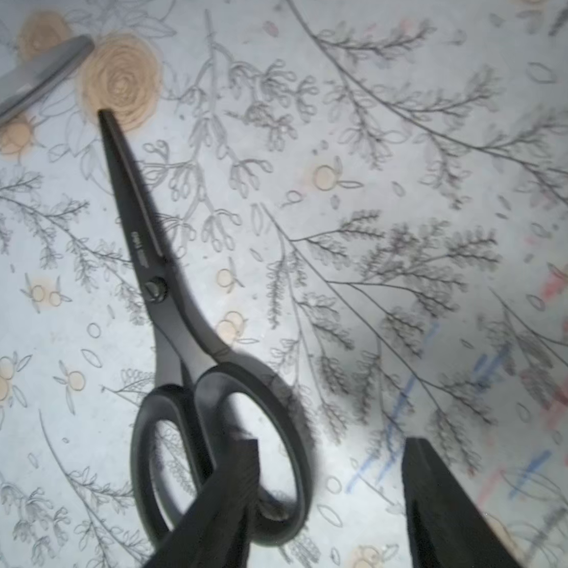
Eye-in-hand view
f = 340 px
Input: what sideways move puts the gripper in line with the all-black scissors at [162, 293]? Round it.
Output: 7 cm left
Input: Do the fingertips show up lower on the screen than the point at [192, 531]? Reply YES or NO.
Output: NO
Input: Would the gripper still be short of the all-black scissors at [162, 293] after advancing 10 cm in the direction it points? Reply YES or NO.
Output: NO
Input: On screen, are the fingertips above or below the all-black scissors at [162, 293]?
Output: below
